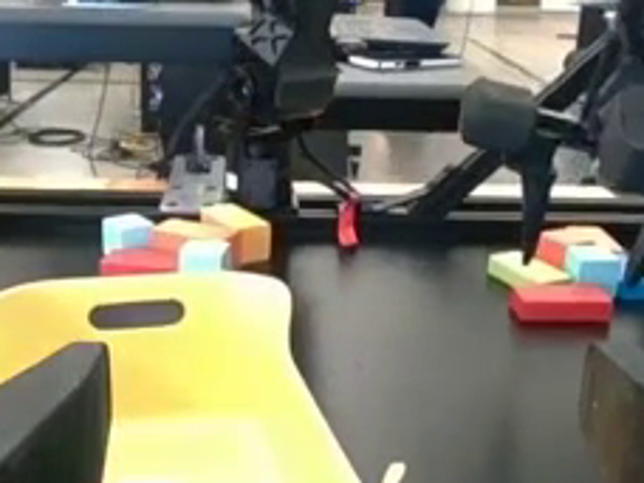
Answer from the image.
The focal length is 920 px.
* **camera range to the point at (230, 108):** 74.8cm
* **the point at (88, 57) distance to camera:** 107.6cm
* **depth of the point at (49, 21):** 106.2cm
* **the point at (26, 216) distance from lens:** 79.4cm
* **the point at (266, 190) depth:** 76.6cm
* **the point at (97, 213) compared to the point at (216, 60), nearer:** The point at (97, 213)
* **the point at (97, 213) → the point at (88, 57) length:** 34.4cm
